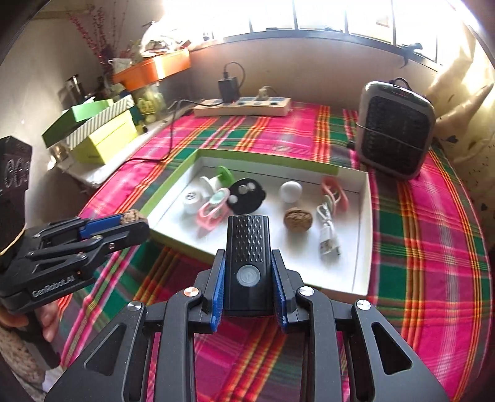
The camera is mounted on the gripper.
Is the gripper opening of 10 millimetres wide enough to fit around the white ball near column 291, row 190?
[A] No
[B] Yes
A

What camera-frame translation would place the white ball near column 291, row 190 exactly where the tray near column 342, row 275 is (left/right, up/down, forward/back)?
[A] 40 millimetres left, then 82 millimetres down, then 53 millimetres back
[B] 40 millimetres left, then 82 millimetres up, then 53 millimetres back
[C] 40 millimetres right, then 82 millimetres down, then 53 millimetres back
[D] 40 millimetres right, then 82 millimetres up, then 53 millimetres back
C

